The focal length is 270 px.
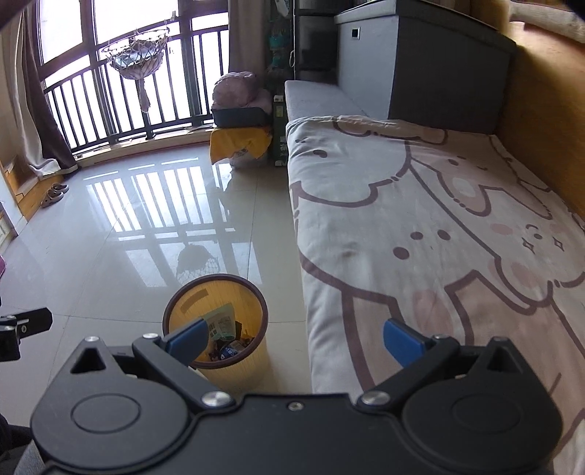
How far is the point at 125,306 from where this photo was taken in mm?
866

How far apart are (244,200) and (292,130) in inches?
32.20

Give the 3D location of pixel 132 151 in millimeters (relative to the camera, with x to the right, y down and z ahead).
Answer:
(-1385, -857, 1833)

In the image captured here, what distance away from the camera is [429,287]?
0.869 feet

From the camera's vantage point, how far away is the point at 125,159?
6.026 ft

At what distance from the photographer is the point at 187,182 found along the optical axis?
1.480 m

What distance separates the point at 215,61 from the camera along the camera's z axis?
1.507 metres

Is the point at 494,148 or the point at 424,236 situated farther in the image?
the point at 494,148

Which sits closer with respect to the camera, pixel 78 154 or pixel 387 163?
pixel 387 163

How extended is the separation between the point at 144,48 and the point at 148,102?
0.337 meters

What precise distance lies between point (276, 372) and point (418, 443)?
0.752 metres

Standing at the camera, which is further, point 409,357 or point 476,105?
point 476,105

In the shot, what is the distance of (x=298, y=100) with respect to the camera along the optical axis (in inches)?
31.83

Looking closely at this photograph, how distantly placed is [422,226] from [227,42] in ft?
6.222

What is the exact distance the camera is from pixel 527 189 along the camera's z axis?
1.431 ft

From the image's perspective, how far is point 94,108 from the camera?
1564 mm

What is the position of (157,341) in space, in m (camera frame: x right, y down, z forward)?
(-0.052, 0.032, 0.086)

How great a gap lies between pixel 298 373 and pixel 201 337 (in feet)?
2.219

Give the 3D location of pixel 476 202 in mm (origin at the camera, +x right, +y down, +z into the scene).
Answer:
(302, -89, 386)

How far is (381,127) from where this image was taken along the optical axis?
0.559 metres

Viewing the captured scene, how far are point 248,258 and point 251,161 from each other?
2.313 feet

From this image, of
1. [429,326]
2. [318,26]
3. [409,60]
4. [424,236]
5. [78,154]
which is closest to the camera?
[429,326]

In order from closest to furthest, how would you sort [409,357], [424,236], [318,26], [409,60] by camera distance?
[409,357] < [424,236] < [409,60] < [318,26]
